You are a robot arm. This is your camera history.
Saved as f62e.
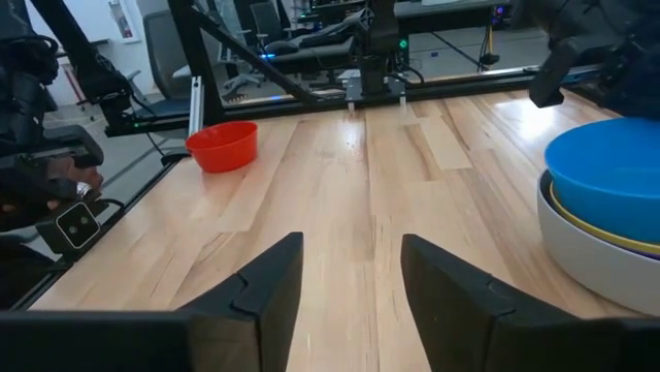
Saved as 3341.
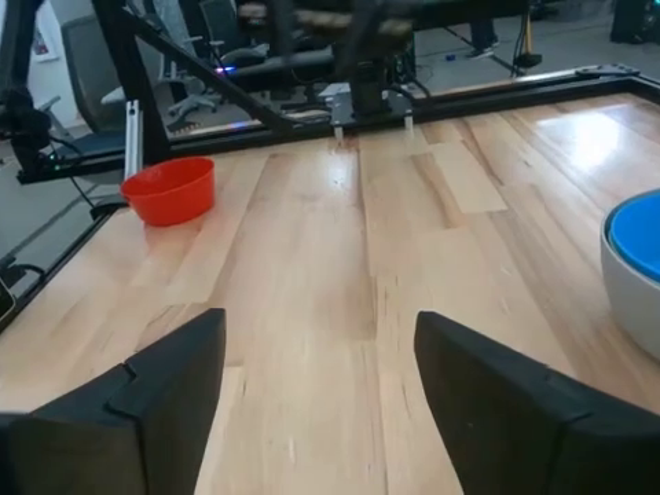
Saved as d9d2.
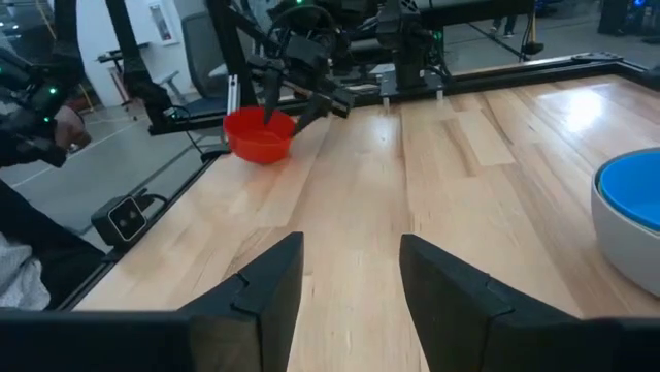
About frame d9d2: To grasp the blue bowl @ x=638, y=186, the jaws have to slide right.
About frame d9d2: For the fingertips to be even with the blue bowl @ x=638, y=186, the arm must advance 162 millimetres.
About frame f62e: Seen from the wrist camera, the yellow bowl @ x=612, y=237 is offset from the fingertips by 174 millimetres right.
